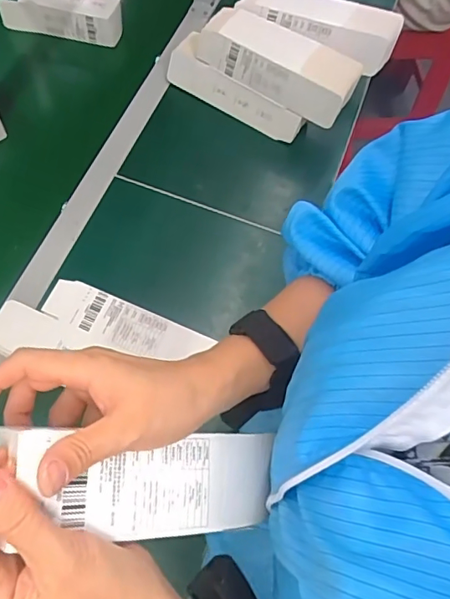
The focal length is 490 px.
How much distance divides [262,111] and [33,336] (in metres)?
0.468

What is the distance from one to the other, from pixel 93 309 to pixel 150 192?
0.209 m

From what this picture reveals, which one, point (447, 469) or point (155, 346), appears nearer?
point (447, 469)

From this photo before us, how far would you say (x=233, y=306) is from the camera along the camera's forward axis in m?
0.651

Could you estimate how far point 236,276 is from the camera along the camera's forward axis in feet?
2.174

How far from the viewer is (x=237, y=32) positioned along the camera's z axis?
26.52 inches

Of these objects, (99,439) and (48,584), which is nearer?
(48,584)

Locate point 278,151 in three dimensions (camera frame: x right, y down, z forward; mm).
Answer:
(78, -231, 758)

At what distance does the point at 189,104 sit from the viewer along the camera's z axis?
2.532 ft

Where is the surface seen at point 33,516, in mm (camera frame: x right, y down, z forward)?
(-94, 103, 240)

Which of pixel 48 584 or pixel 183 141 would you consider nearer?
pixel 48 584

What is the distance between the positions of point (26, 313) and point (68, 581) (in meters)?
0.394

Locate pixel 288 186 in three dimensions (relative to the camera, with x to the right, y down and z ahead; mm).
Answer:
(88, -169, 730)

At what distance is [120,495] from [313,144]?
619mm

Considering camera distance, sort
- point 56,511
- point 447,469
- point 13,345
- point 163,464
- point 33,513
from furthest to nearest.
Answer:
point 13,345
point 163,464
point 56,511
point 33,513
point 447,469

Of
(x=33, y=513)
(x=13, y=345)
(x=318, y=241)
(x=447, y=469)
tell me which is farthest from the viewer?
(x=13, y=345)

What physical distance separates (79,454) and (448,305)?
0.200 meters

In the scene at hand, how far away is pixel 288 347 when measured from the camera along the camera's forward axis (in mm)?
337

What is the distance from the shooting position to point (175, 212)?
27.39 inches

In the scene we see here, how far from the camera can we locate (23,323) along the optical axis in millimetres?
574

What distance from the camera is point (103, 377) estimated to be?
28.6cm

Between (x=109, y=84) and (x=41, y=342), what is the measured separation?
22.15 inches

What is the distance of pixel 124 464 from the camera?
29.3 cm
